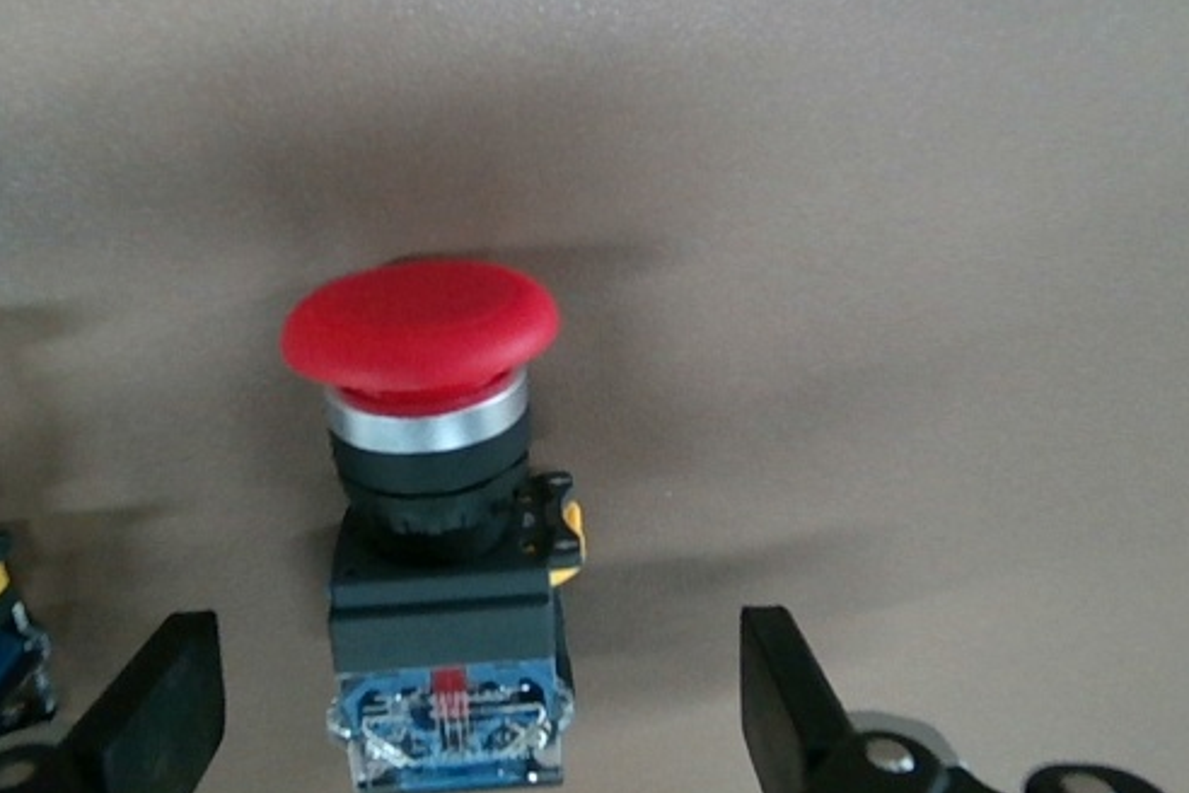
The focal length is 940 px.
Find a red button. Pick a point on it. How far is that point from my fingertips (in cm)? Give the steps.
Where the fingertips would meet: pixel (480, 629), depth ≈ 16.4 cm
Red button: pixel (416, 339), depth ≈ 12.9 cm
Ahead = object depth − fingertip depth = 12.9 − 16.4 = -3.5 cm
Right of the fingertips ≈ -0.6 cm
Down from the fingertips ≈ -5.3 cm
Straight-line distance = √(ahead² + right² + down²) = √((-3.5)² + (-0.6)² + (-5.3)²) = 6.4 cm
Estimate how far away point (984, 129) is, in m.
0.149
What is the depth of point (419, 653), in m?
0.139
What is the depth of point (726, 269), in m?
0.153
